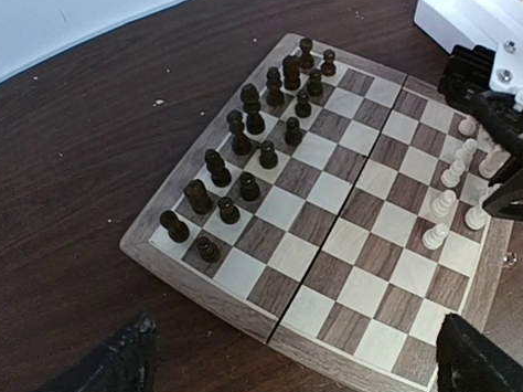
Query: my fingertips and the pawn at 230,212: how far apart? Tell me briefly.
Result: About 187 mm.
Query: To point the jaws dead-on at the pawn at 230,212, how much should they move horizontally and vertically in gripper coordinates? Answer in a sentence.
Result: It's 52 mm left and 72 mm down.
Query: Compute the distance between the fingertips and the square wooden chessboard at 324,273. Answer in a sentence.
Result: The gap is 176 mm.
